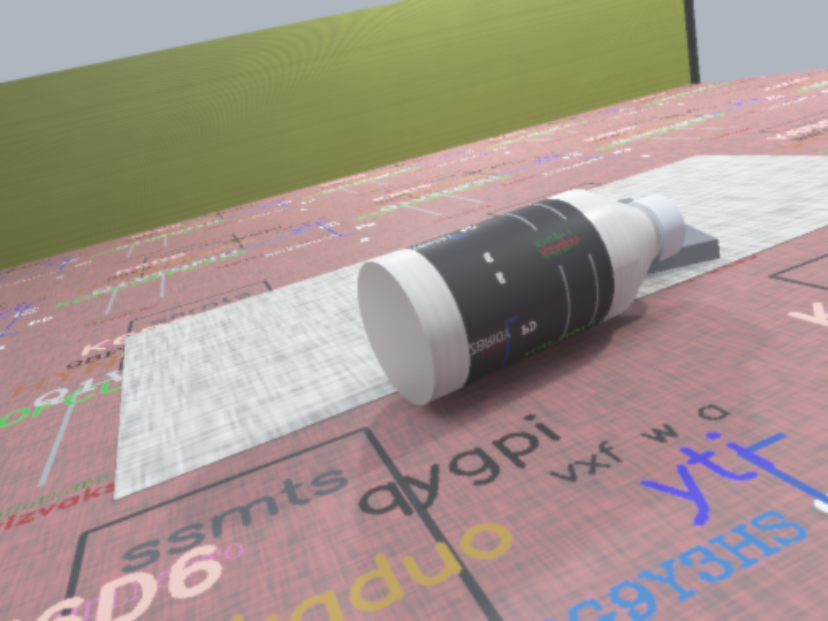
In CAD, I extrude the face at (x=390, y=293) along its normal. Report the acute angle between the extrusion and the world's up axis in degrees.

90

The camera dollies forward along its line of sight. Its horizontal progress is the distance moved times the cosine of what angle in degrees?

18

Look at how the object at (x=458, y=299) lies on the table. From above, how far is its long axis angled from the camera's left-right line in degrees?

29

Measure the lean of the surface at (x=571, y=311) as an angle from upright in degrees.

17

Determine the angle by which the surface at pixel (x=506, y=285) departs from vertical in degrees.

23

